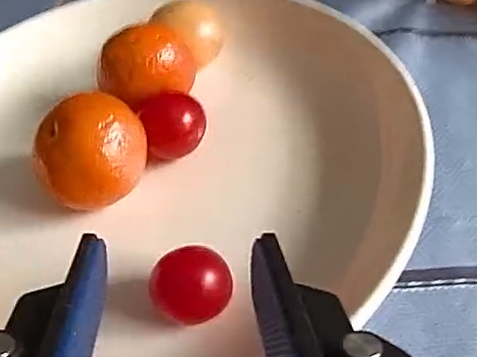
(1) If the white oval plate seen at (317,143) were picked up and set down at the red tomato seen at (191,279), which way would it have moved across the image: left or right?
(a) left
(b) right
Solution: a
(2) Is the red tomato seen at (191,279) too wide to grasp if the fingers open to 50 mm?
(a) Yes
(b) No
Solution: b
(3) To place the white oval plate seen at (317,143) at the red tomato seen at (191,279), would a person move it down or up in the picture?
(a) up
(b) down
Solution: b
